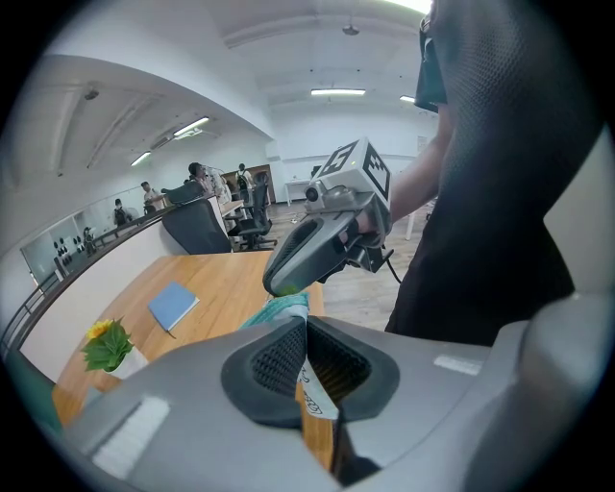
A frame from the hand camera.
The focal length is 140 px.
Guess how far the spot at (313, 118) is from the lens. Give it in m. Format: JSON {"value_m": 3.4}
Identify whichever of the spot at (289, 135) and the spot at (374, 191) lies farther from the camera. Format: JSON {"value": "spot at (289, 135)"}
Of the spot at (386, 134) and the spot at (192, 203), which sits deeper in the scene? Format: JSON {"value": "spot at (386, 134)"}
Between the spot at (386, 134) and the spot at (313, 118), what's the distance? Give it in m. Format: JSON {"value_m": 2.3}
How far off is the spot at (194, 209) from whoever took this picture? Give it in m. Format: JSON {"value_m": 1.0}
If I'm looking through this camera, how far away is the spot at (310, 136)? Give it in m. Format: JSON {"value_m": 3.7}
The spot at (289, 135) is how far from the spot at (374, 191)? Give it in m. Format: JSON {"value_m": 4.9}
